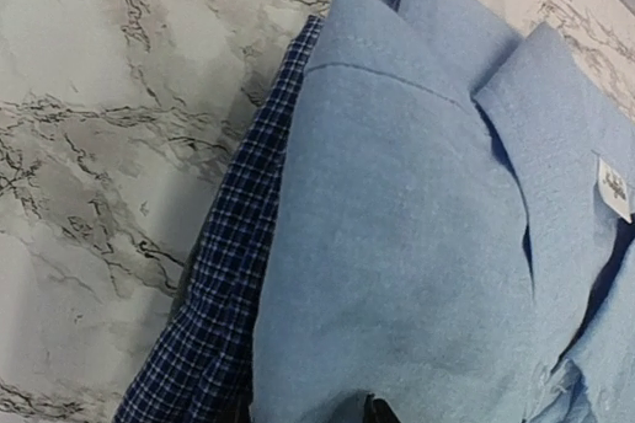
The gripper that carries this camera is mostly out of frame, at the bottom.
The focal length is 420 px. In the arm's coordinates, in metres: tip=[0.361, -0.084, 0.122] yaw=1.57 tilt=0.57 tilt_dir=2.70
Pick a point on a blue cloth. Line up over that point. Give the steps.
Blue cloth: at (195, 374)
Going straight down, the gripper lands at: (307, 419)
Error right in the image ~ -0.027 m
Error up in the image ~ -0.002 m
Image right, in the arm's axes = (cos(yaw), sin(yaw)) = (cos(1.57), sin(1.57)) = (0.001, 1.000)
Image up, in the arm's axes = (-sin(yaw), cos(yaw)) = (-1.000, 0.001)
Move = error right * image right + error up * image up = -0.027 * (0.001, 1.000) + (-0.002) * (-1.000, 0.001) = (0.002, -0.027) m
Target = tip + move = (0.361, -0.084) + (0.002, -0.027) = (0.363, -0.111) m
Length of the move = sqrt(0.002**2 + (-0.027)**2) = 0.027 m
Lined up before moving (within 0.02 m)? 0.027 >= 0.02, so no
